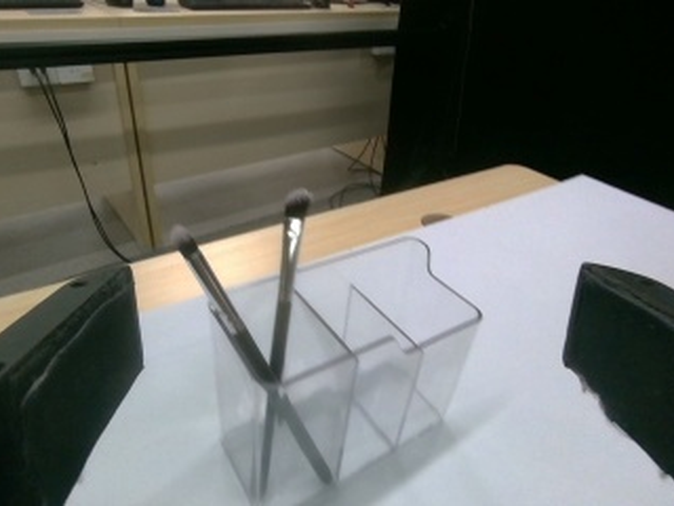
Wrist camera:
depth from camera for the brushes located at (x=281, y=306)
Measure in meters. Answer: The depth is 0.220 metres.
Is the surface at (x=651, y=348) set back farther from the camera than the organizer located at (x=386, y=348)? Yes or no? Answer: no
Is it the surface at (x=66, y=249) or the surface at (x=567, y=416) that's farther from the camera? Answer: The farther one is the surface at (x=66, y=249).
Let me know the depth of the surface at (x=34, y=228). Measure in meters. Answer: The depth is 1.447 metres.
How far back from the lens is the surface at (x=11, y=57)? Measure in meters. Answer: I'd estimate 0.748 metres.
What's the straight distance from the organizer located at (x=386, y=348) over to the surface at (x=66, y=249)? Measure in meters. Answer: It's about 1.555 metres.
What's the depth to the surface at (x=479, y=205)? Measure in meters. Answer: 0.589 metres, roughly.
